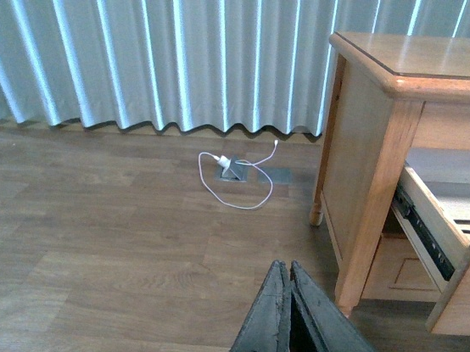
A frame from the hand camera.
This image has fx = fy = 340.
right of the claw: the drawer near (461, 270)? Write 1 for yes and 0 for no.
1

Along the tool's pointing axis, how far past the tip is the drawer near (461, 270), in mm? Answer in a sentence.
The approach-axis offset between the TCP and the drawer near (461, 270) is 179 mm.

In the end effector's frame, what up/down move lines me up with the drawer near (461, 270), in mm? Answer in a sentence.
The TCP, moving up or down in the end effector's frame to center on the drawer near (461, 270), needs to go 150 mm down.

